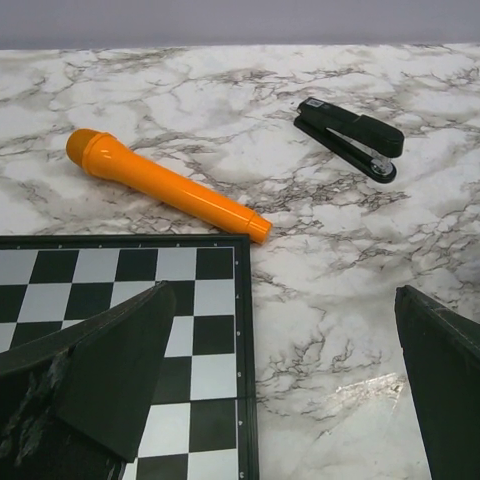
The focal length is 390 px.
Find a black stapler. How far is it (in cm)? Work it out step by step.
Location: (344, 132)
Endpoints: (339, 155), (359, 116)
Apparent size = sqrt((359 - 339)^2 + (155 - 116)^2) = 44 px
True size: about 5.6 cm
Distance from the camera = focal length * true size / apparent size = 390 * 5.6 / 44 = 49.6 cm
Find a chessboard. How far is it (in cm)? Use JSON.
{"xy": [40, 284], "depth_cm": 34.1}
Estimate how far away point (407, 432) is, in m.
0.335
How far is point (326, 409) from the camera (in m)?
0.337
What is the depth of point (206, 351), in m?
0.329
